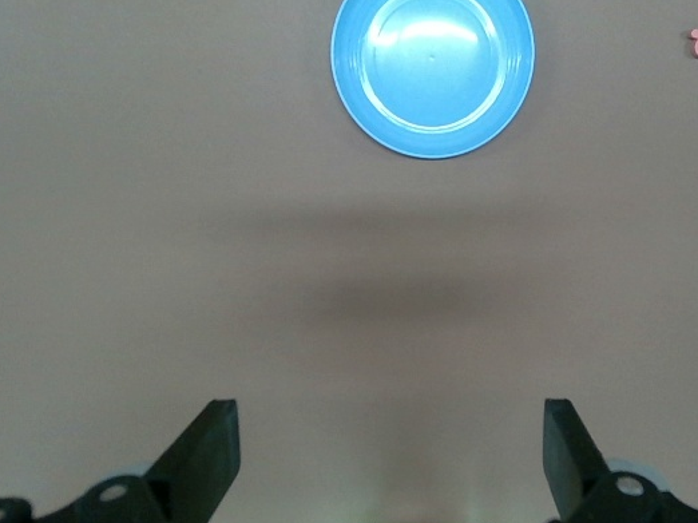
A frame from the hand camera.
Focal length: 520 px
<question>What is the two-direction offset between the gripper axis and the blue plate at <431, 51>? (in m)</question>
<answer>About 0.015 m to the right and 0.193 m up.</answer>
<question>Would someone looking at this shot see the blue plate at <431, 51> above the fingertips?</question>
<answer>Yes.</answer>
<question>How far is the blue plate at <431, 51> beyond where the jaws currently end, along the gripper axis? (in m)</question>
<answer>0.371 m ahead.</answer>
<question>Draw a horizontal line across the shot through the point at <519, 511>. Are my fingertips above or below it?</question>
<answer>In the shot, the fingertips are above the point at <519, 511>.</answer>
